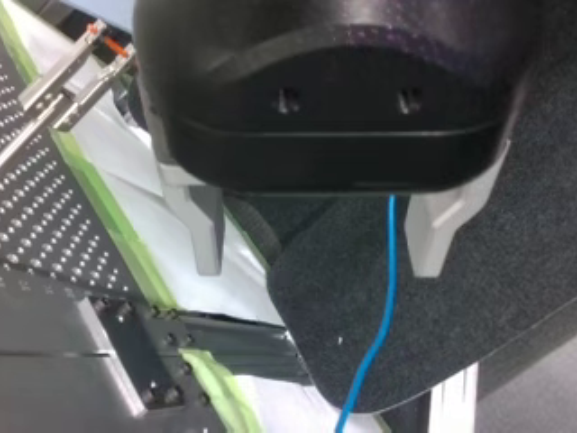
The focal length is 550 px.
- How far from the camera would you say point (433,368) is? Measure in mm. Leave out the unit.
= 697
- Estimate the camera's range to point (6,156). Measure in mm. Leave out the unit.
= 304
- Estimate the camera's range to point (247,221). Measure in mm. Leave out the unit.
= 1076
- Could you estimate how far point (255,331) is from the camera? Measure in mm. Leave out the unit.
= 674
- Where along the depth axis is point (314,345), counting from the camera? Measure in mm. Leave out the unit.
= 753
